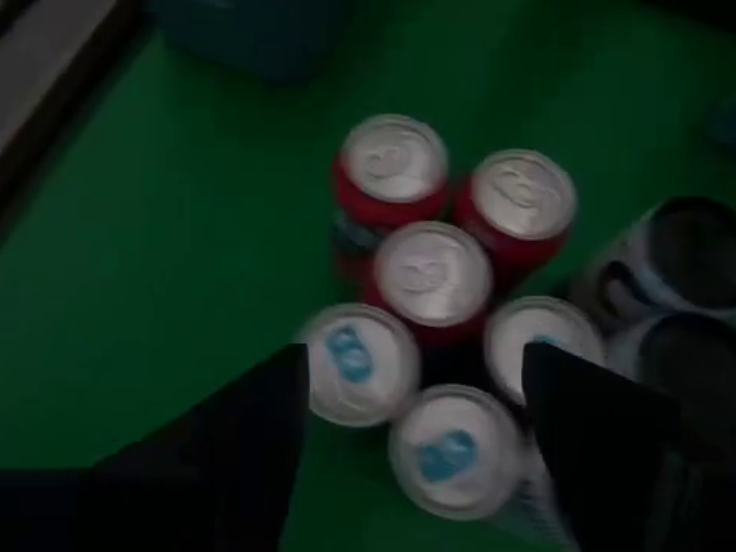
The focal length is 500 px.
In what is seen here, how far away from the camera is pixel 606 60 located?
1.509 ft

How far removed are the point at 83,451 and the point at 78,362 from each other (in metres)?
0.058

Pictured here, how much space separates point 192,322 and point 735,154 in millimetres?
472

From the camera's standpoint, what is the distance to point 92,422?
0.313 meters

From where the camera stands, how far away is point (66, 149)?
38.2 cm

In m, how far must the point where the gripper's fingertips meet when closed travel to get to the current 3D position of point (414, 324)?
0.124

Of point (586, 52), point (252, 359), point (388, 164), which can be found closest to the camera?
point (388, 164)

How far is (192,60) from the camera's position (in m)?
0.422

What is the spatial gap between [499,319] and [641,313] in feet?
0.227

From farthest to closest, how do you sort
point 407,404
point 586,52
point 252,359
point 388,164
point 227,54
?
1. point 586,52
2. point 227,54
3. point 252,359
4. point 388,164
5. point 407,404

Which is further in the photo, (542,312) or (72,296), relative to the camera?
(72,296)

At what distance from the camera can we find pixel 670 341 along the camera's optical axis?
20.3cm

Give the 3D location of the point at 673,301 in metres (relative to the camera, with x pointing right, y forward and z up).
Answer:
(0.132, 0.214, -0.011)

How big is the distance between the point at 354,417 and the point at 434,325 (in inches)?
2.23

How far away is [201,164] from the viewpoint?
38.7 centimetres

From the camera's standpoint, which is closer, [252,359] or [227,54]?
[252,359]

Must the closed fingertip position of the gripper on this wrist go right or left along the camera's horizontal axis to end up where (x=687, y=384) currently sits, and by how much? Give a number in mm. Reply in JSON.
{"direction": "right", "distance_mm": 119}

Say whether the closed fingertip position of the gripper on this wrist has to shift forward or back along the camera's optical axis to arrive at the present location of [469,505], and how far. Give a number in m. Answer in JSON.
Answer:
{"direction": "forward", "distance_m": 0.087}

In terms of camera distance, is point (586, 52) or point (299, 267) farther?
point (586, 52)

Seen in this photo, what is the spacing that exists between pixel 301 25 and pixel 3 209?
0.255 m

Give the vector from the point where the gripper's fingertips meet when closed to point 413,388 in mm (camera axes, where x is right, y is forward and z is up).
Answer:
(10, 105, -29)

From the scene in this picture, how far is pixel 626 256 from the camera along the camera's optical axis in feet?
0.757

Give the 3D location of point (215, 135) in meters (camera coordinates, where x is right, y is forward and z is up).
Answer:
(-0.123, 0.397, 0.112)

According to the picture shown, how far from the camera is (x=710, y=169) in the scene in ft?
1.390

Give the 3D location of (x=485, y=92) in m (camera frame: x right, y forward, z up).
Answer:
(0.102, 0.435, 0.160)

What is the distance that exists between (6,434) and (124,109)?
0.834ft

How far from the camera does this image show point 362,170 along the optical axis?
0.836 ft
